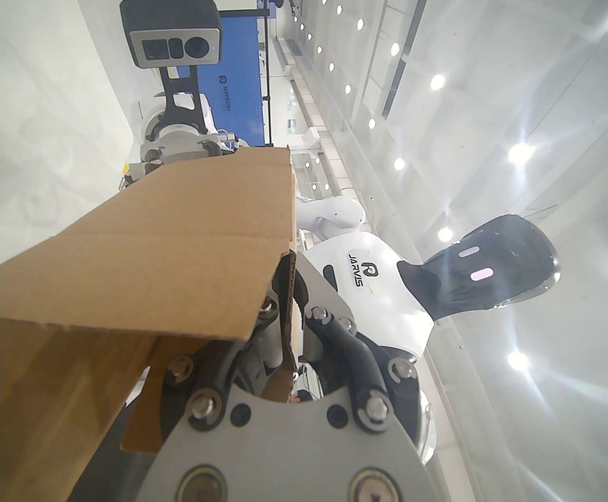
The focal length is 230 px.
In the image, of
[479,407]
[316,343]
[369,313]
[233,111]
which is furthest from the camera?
[479,407]

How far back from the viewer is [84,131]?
1.335 ft

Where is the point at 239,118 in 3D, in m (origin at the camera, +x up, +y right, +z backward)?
(1.757, -0.651, -2.857)

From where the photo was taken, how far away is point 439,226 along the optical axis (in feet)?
14.395

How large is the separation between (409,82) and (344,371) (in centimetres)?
639.7

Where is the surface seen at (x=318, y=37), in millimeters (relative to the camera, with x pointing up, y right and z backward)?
(6548, 842, -6467)

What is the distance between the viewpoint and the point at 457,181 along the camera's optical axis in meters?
4.063

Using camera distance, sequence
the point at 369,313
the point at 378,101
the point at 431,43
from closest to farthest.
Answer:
the point at 369,313, the point at 431,43, the point at 378,101

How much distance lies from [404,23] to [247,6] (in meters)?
4.250

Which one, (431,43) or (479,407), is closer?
(479,407)

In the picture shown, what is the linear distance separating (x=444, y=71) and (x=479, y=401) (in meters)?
5.923

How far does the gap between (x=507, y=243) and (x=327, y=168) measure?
663.9 centimetres

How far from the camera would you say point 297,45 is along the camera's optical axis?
282.22 inches

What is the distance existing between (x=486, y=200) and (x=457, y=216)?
0.516 metres

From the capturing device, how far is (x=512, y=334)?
319.8cm

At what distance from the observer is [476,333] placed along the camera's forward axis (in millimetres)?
3679

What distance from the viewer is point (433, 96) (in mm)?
4232

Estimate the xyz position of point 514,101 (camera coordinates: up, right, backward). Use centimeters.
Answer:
(232.8, 338.0, -308.6)

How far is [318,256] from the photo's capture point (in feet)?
1.640

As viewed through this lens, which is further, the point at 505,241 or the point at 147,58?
the point at 505,241

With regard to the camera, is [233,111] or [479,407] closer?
[233,111]

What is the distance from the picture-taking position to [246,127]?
296.5cm

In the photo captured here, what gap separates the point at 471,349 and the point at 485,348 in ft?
0.752
